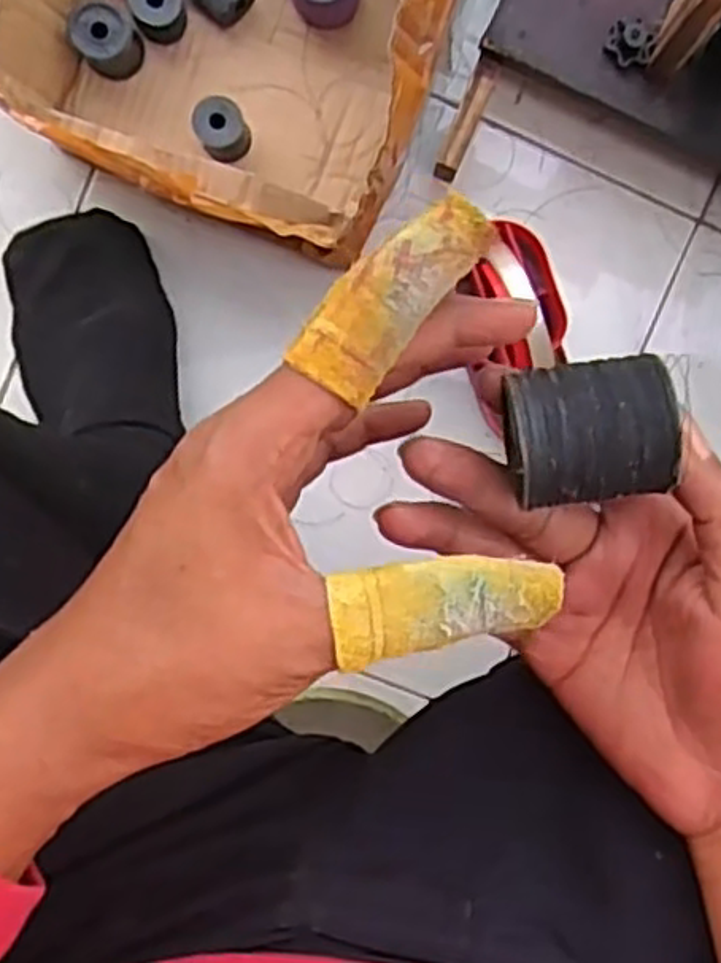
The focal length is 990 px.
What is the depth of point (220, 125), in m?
0.643
